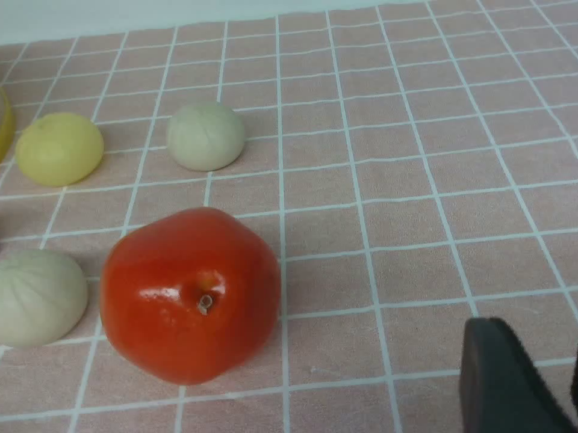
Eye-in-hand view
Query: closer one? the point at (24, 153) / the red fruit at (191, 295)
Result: The red fruit at (191, 295).
